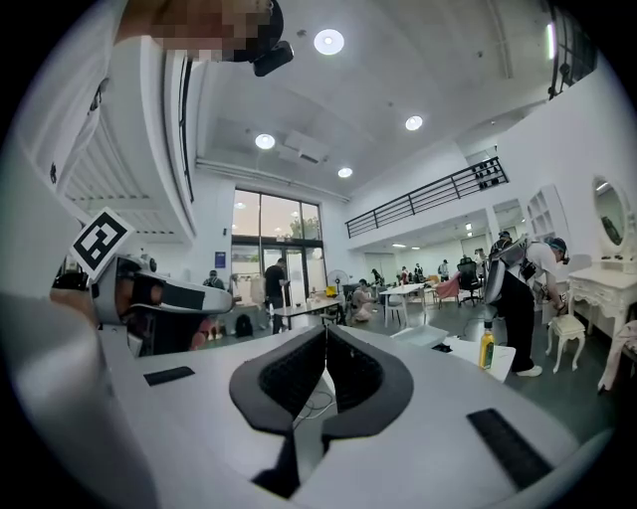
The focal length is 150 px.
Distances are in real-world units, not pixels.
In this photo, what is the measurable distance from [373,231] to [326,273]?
251.0 cm

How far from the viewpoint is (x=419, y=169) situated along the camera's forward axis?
14.006ft

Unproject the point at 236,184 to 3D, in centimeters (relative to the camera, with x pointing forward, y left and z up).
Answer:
(442.4, 300.6, 238.5)

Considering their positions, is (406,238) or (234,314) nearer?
(234,314)

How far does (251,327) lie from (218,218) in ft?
10.78

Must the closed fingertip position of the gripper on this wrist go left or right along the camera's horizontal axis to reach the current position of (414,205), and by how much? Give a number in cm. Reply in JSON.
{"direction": "right", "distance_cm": 301.9}

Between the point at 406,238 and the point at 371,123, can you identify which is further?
the point at 406,238

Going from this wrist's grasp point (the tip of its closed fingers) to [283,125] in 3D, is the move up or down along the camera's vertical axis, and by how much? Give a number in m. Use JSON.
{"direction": "up", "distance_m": 3.877}

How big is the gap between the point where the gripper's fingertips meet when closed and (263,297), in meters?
4.55

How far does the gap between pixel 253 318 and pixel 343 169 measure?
18.582ft

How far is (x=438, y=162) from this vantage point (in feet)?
12.29

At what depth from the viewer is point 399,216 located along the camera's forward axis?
4.92 metres

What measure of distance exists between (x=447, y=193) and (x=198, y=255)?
292.80 inches

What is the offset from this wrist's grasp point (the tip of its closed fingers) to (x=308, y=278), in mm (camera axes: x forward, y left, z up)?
(5397, 610, -859)

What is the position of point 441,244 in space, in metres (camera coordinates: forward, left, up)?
(6.151, -5.584, 0.493)

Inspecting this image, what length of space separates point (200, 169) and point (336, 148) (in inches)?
182.96

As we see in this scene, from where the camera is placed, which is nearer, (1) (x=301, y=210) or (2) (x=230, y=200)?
(2) (x=230, y=200)

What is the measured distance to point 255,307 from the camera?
3767 millimetres

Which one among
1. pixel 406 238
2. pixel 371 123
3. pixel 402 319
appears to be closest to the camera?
pixel 402 319

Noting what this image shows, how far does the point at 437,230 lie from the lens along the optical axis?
4479 millimetres

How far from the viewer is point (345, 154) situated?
15.880ft

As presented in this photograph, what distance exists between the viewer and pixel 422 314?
3.20 m

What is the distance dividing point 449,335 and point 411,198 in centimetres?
431.2

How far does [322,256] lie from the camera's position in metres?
6.08

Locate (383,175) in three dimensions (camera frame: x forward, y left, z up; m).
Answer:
(5.429, -2.370, 3.181)

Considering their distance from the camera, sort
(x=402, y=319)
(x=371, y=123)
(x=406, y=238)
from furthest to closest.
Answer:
1. (x=406, y=238)
2. (x=371, y=123)
3. (x=402, y=319)

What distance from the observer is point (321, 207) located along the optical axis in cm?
633.0
